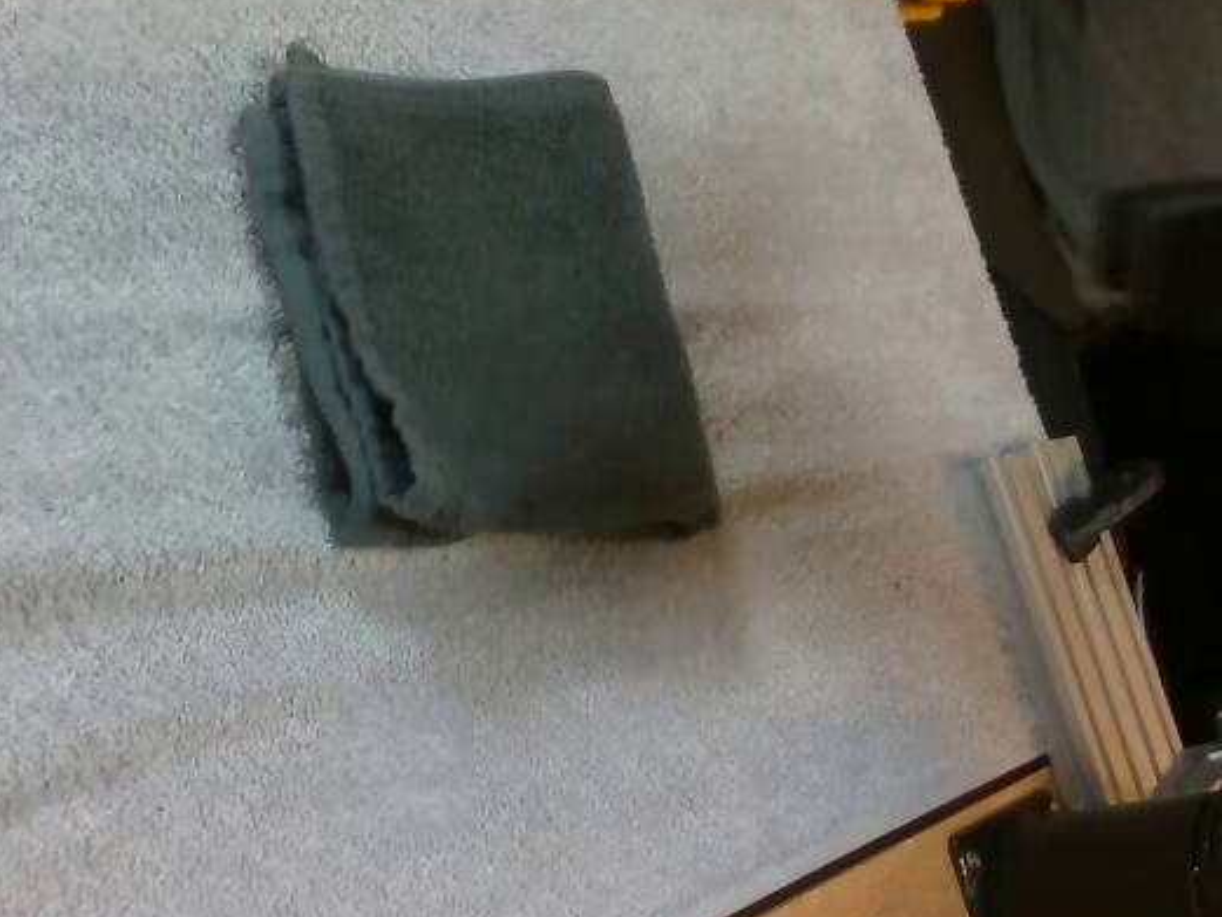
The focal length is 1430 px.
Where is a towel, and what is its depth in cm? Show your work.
Position in the image: (453, 226)
Edge pixels: (421, 81), (528, 530)
Size in pixels = sqrt((528 - 421)^2 + (530 - 81)^2) = 462 px
Physical size: about 13.2 cm
Distance = focal length * physical size / size in pixels = 1430 * 13.2 / 462 = 40.9 cm
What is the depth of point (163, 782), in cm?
31.7
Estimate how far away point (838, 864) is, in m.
0.48
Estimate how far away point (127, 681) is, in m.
0.32
